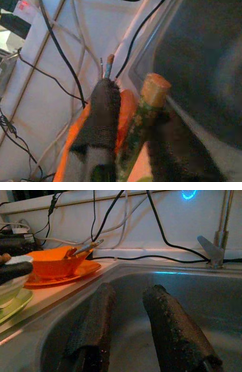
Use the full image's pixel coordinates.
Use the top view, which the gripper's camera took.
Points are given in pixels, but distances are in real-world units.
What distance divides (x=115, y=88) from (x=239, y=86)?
0.354 m

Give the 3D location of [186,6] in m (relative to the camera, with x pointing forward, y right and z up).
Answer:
(0.378, 0.126, 0.163)

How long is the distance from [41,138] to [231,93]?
0.485 meters

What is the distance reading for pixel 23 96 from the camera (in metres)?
0.491

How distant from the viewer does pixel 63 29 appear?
0.441 m

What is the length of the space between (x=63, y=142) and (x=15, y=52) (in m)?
0.275

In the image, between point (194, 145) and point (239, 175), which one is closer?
point (194, 145)

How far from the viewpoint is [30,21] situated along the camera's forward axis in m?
0.470

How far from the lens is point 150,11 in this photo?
1.477 ft

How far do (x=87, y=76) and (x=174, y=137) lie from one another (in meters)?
0.442

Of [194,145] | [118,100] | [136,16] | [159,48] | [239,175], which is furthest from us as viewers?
[136,16]

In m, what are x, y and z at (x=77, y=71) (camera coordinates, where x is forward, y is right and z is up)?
(0.452, -0.101, 0.045)

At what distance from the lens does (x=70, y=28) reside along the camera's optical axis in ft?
1.461

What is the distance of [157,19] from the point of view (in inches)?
16.81

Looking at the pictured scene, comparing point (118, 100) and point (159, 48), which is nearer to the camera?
point (118, 100)

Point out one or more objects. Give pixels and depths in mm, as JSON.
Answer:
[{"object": "slim stick-like utensil", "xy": [143, 117], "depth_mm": 83}]

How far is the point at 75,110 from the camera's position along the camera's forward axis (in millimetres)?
517

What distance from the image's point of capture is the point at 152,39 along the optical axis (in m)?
0.406
